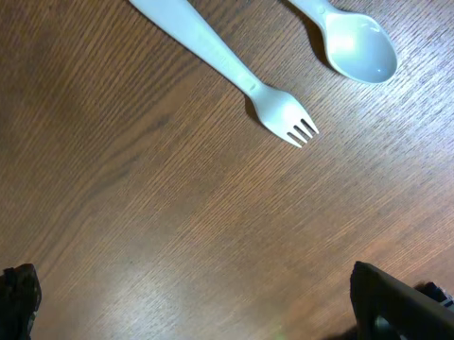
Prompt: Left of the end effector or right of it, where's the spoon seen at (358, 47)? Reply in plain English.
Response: Right for the spoon seen at (358, 47).

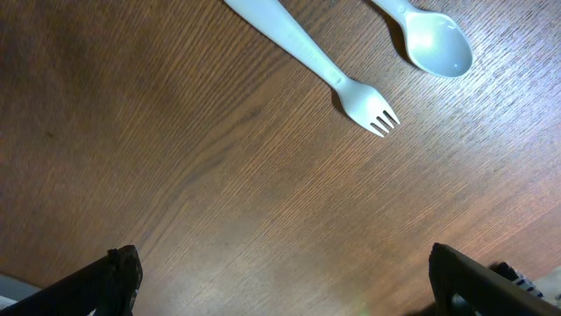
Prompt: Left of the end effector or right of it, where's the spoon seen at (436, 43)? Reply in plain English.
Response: Right for the spoon seen at (436, 43).

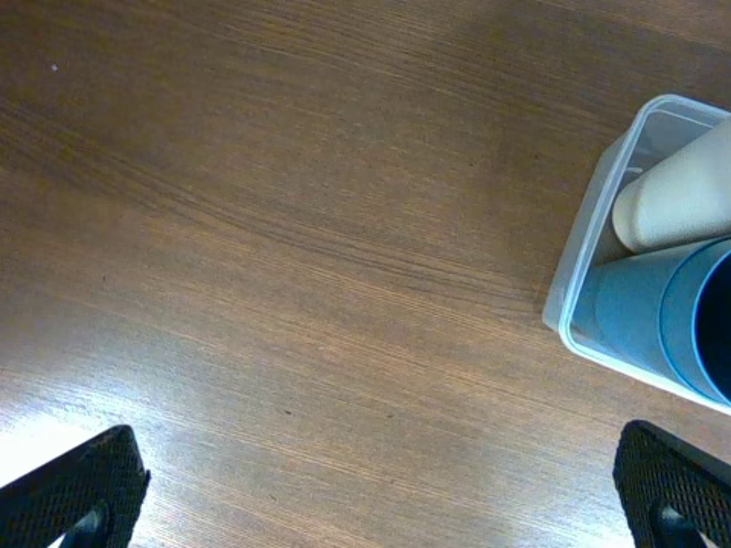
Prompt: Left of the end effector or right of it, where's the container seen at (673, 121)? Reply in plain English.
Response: Right for the container.

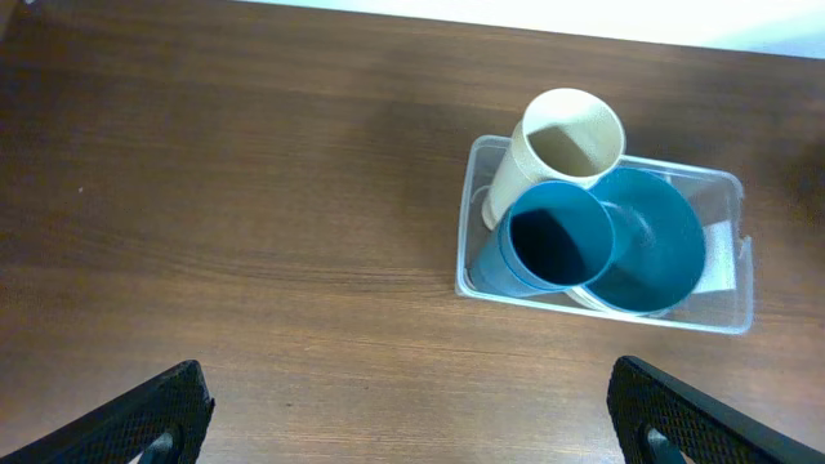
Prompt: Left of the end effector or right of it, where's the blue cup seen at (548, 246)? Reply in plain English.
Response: Right for the blue cup seen at (548, 246).

